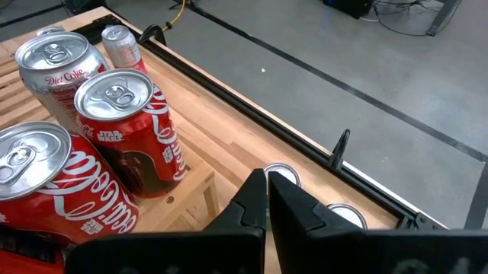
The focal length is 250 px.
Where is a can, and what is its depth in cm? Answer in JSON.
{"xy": [120, 103], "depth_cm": 17.0}
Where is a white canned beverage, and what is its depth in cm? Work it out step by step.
Location: (119, 42)
Endpoints: (109, 56), (137, 45)
Size in pixels = sqrt((137 - 109)^2 + (56 - 45)^2) = 30 px
Actual size: about 6.3 cm
Depth = focal length * actual size / size in pixels = 250 * 6.3 / 30 = 52.5 cm
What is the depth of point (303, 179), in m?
0.46
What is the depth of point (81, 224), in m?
0.17
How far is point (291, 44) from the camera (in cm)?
221.4
